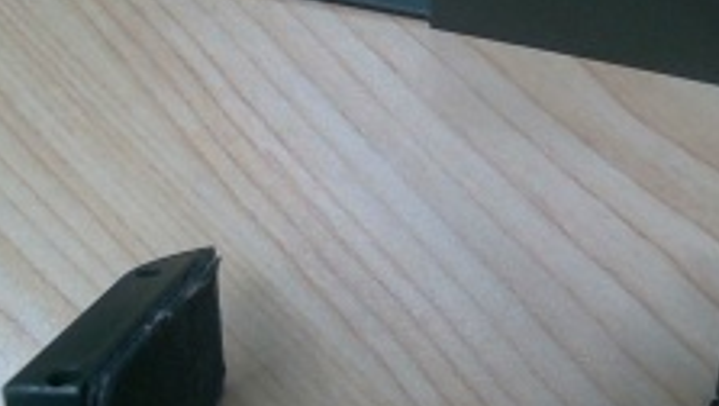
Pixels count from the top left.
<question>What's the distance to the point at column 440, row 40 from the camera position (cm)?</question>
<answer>14.0cm</answer>
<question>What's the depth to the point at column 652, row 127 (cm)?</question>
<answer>12.6cm</answer>
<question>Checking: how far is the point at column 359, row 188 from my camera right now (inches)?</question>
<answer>4.8in</answer>
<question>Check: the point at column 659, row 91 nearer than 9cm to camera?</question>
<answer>no</answer>
